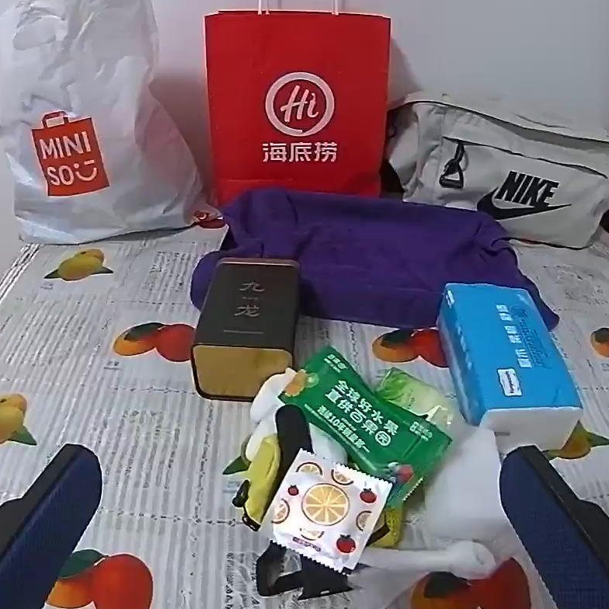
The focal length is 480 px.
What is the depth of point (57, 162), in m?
0.48
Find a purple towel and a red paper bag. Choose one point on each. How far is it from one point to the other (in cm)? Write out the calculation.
Purple towel: at (381, 262), depth ≈ 55.0 cm
Red paper bag: at (294, 83), depth ≈ 53.8 cm
Offset in the image plane ≈ 24.4 cm
Depth offset = 55.0 − 53.8 = 1.2 cm
Distance = √(offset in the image plane² + depth offset²) = √(24.4² + 1.2²) = 24.4 cm
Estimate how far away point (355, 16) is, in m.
0.49
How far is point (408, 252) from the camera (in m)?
0.57
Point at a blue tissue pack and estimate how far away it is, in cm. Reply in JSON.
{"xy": [510, 374], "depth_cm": 33.7}
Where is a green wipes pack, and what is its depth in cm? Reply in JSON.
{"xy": [389, 444], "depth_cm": 29.1}
